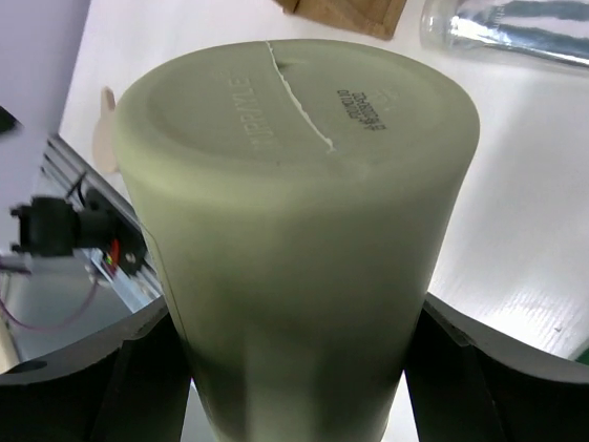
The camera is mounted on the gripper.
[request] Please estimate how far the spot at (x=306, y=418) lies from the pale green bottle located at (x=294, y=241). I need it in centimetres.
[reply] about 5.2 centimetres
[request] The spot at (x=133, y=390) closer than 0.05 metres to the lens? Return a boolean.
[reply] false
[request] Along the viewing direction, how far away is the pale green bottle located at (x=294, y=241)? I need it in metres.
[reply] about 0.058 metres
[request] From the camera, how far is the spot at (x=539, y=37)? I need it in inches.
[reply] about 11.5 inches
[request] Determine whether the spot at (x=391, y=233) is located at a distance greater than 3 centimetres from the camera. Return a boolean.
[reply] true
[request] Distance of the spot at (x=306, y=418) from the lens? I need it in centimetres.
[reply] about 9.0 centimetres
